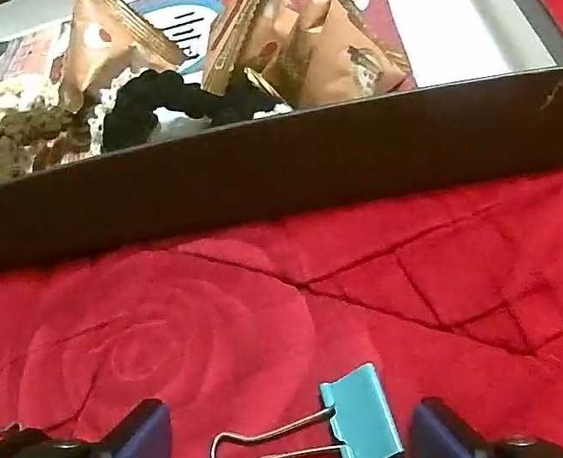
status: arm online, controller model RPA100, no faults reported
Query: How far into the scene is the black box at x=211, y=186, counting from the camera? Answer in cm. Just the number.
Result: 20.8
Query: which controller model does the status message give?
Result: the controller model is RPA100.
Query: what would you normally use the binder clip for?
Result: it's normally used to hold sheets of paper together.
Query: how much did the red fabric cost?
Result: can't tell from a photo
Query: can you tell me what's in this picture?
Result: a teal binder clip lies on quilted red fabric between two dark gripper tips, in front of a dark box holding shiny orange-brown packets and some fuzzy black, brown and white loops.
